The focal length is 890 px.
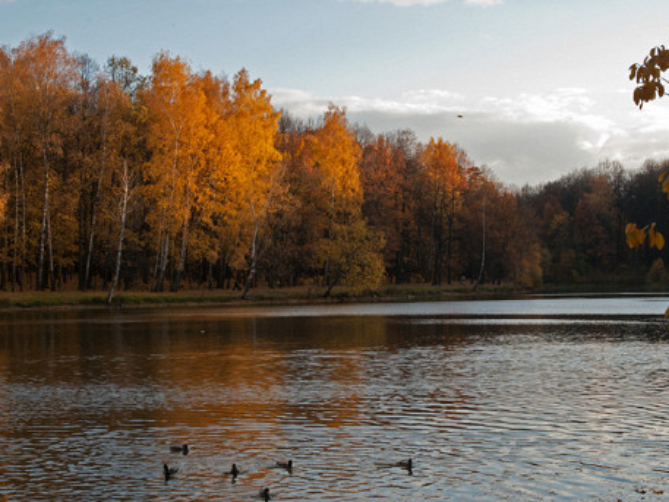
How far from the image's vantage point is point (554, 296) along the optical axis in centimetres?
7929

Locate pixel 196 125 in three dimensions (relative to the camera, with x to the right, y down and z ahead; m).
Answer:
(-9.32, -8.53, 60.06)

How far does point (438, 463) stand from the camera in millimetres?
13271

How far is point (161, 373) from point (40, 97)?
37.5 m

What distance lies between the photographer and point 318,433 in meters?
15.6

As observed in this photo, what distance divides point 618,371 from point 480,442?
37.0 feet

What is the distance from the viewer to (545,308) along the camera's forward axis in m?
59.4

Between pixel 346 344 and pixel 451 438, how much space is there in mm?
17203

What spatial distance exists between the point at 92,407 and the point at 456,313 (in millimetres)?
37384

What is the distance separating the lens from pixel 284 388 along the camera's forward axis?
21270mm

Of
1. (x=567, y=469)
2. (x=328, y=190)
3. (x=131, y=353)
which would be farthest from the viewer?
(x=328, y=190)

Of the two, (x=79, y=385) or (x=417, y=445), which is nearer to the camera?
(x=417, y=445)

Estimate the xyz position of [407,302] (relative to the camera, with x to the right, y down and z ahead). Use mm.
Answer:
(5798, 4052, 70273)

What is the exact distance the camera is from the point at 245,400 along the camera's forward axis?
19.5 m

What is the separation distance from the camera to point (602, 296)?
7693 cm

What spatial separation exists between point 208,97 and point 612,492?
58.2 m

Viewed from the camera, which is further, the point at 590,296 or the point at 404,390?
the point at 590,296

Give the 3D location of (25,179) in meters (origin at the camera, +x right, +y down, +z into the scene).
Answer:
(-21.03, -4.89, 60.62)

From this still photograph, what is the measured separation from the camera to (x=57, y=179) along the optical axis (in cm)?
5884

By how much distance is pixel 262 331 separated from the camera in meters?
38.4

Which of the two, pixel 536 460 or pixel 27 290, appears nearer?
pixel 536 460

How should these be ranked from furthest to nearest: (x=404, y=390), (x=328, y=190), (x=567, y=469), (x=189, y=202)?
(x=328, y=190)
(x=189, y=202)
(x=404, y=390)
(x=567, y=469)

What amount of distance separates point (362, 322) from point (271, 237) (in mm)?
23292
